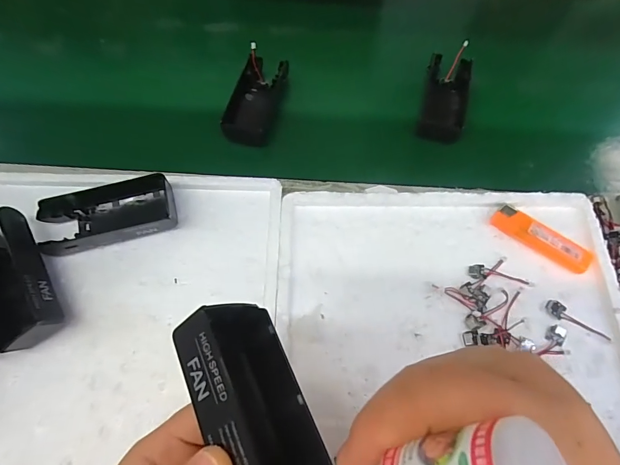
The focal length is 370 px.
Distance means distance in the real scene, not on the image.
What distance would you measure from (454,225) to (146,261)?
0.874ft

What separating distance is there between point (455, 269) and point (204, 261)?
0.21 meters

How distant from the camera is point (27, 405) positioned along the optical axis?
26.6 cm

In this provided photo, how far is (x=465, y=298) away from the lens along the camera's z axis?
0.974 feet

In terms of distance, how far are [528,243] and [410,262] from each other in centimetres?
10.0

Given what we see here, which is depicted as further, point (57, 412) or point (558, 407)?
point (57, 412)

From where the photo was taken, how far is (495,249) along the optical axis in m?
0.31

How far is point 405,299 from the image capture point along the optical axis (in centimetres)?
30.2

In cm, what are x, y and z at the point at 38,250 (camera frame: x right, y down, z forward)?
(-22.0, 1.4, 29.9)

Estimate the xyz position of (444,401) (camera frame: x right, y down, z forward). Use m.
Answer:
(0.038, 0.047, 0.103)

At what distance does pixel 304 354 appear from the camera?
11.15 inches

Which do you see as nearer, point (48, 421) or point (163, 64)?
point (48, 421)

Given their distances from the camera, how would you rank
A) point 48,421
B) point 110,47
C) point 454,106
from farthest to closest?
1. point 110,47
2. point 454,106
3. point 48,421

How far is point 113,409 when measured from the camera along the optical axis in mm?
273

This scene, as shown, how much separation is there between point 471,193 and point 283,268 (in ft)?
0.59

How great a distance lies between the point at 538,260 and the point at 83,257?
37.9cm

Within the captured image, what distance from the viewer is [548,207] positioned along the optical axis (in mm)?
324

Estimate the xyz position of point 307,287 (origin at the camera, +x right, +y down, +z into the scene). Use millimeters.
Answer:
(-2, 45, 304)

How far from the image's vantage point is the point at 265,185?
1.095 ft

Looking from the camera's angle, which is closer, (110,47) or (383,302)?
(383,302)

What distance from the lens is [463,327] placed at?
0.955 feet

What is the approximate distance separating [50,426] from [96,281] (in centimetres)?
10.5

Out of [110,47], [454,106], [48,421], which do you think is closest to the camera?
[48,421]
